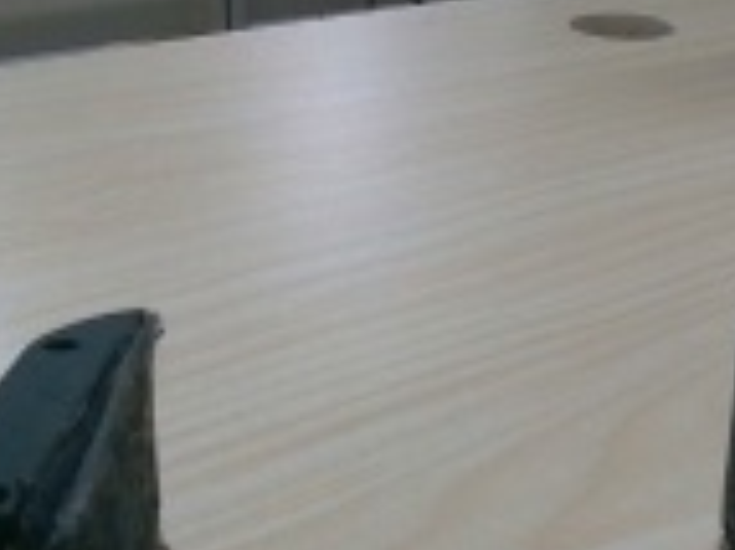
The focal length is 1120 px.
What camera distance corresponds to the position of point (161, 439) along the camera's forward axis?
21.9 cm

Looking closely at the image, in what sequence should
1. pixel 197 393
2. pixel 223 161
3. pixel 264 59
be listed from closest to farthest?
pixel 197 393 → pixel 223 161 → pixel 264 59

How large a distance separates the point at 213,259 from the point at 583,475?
0.402 ft

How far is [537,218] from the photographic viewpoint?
32.0 cm

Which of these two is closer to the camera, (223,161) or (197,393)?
(197,393)

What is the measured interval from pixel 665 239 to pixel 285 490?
15.1 centimetres

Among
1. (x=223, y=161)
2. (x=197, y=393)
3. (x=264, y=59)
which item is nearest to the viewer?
(x=197, y=393)

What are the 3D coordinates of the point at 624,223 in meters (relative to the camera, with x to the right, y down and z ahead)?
(0.073, -0.015, 0.319)

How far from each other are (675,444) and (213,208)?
0.16 meters

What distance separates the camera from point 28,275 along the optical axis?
28.3cm

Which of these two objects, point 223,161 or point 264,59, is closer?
point 223,161

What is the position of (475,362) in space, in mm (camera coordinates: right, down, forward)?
(24, 20, 249)

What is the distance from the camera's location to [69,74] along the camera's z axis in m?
0.44

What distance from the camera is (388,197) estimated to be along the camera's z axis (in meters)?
0.33

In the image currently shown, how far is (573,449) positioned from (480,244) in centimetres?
9.6

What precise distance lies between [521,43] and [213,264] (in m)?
0.25

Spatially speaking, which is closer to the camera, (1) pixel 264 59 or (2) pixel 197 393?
(2) pixel 197 393

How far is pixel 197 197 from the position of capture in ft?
1.09

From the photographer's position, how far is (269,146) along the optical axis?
0.37 metres

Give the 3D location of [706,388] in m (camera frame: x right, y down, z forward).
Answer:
(0.073, 0.025, 0.241)

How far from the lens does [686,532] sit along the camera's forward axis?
19.8cm

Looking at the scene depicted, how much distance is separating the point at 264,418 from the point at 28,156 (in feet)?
0.56

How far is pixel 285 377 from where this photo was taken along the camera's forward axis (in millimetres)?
241
